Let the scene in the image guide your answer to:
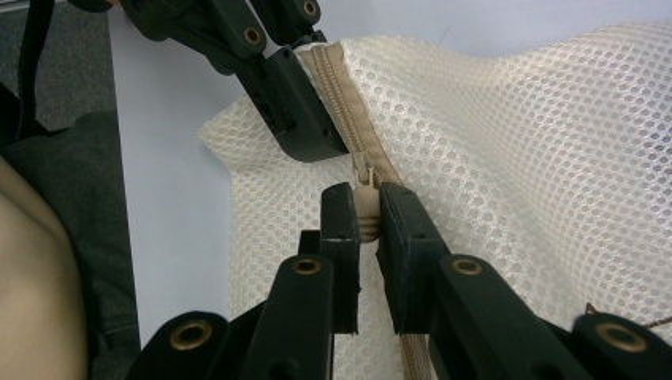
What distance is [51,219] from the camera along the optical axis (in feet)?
0.691

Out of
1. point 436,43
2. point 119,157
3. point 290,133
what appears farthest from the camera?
point 119,157

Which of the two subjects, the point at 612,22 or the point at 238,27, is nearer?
the point at 238,27

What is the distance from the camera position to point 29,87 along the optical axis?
295 mm

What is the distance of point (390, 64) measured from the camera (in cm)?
14.0

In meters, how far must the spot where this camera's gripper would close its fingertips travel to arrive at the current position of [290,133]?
0.051

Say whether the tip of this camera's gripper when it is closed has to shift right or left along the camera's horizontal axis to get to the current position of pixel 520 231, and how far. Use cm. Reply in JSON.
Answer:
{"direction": "right", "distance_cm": 5.9}

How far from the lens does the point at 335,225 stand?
3.17 inches

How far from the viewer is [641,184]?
0.160 meters

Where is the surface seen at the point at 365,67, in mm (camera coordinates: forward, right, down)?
(133, 12, -47)

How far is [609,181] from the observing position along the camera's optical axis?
162mm

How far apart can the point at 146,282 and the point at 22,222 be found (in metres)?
0.097

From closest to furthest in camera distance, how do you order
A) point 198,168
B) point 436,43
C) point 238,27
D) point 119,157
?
point 238,27, point 198,168, point 436,43, point 119,157

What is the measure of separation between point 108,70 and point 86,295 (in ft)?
2.965

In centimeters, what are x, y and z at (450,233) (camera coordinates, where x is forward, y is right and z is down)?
(12.3, 4.1, 1.6)

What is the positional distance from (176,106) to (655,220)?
23.4 centimetres

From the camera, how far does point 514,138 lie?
6.75 inches

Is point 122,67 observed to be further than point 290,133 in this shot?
Yes

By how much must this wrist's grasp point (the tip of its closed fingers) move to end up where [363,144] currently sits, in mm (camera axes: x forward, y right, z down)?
(8, 1, -22)

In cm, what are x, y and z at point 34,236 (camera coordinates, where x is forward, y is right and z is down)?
(18.6, -16.4, 2.6)

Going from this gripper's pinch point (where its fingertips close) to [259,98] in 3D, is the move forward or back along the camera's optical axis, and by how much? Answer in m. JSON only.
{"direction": "forward", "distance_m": 0.024}

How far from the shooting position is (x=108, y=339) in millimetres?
206

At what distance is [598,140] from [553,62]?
47 mm

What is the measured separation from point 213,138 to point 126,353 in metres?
0.138

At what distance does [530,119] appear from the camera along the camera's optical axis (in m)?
0.175

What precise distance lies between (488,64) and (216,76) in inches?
5.69

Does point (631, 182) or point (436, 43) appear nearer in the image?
point (631, 182)
